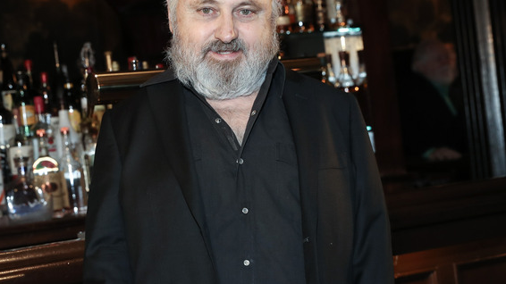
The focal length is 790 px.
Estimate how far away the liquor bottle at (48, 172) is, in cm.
238.7
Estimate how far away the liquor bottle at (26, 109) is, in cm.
262.9
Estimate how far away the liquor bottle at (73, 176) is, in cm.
246.5
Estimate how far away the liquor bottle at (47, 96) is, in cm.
280.1
